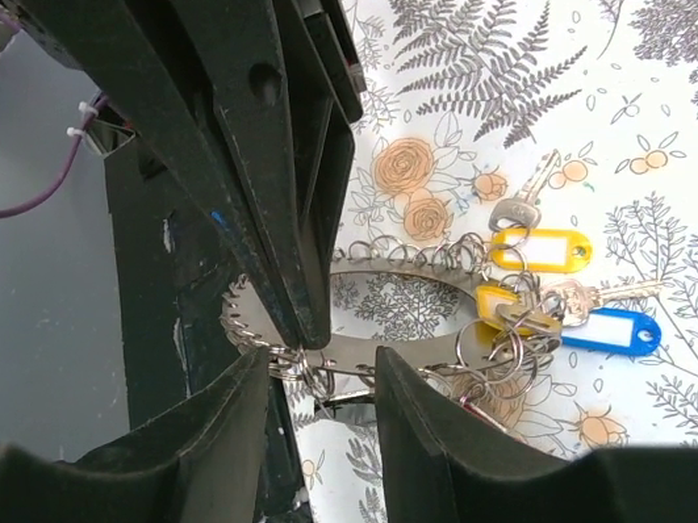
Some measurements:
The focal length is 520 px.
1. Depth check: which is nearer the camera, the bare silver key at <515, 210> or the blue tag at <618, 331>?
the blue tag
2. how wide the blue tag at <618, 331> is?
around 2.0 cm
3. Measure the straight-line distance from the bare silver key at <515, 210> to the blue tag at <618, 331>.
around 8.2 cm
